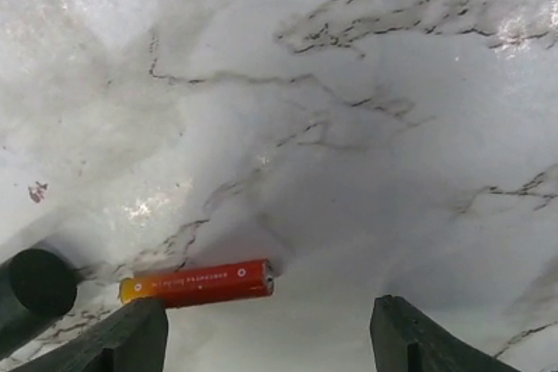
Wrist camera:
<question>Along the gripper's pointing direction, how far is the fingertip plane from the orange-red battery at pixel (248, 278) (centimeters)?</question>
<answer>0.6 centimeters</answer>
